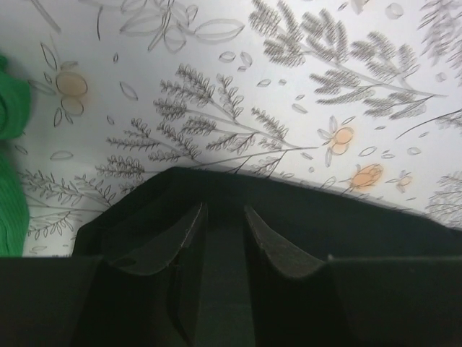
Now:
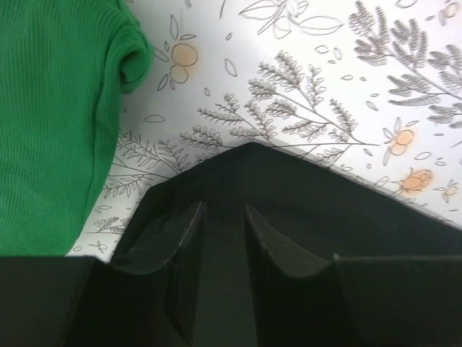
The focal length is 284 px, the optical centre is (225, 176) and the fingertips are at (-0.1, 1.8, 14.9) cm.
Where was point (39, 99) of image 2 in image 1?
out of view
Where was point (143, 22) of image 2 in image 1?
[10, 54]
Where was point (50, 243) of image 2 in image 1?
out of view
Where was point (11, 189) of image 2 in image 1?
out of view
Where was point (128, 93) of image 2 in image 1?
[17, 134]
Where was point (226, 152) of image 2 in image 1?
[152, 178]
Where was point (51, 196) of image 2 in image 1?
out of view
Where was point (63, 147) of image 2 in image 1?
out of view
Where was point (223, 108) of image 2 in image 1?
[134, 134]
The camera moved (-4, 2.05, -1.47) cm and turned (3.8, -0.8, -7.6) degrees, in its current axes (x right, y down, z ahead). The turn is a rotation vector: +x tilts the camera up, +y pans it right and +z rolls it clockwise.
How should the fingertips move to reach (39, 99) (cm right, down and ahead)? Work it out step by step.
In image 1: out of view, so can't triangulate
Estimated depth ≈ 13.1 cm
Right of the camera = (x - centre x) × depth / focal length = (39 - 225) × 13.1 / 284 = -8.6 cm
Down from the camera = (y - centre y) × depth / focal length = (99 - 176) × 13.1 / 284 = -3.6 cm
From the fingertips = (right, down, depth) - fingertips = (-8.6, -3.6, 13.1) - (-0.1, 1.8, 14.9) = (-8.5, -5.4, -1.8) cm
Would the fingertips close on that exact spot? no
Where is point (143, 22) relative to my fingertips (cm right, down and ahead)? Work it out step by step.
In image 1: (10, 54)
Lens distortion: small
With the camera's turn undone = (10, 54) rotated by (-3.8, 0.8, 7.6) degrees = (38, 51)
Shift in x = 38 - 143 = -105 px
Pixels from centre = 38 - 225 = -187 px
Depth = (focal length × move right - pixels from centre × move ahead) / shift = (284 × (-4) - (-187) × (-1.47)) / (-105) = (-1136 - 274.89) / (-105) = -1410.89 / (-105) = 13.4 cm
Right of the camera = (x - centre x) × depth / focal length = (143 - 225) × 13.4 / 284 = -3.9 cm
Down from the camera = (y - centre y) × depth / focal length = (22 - 176) × 13.4 / 284 = -7.3 cm
From the fingertips = (right, down, depth) - fingertips = (-3.9, -7.3, 13.4) - (-0.1, 1.8, 14.9) = (-3.8, -9.1, -1.5) cm
Would the fingertips close on that exact spot? no
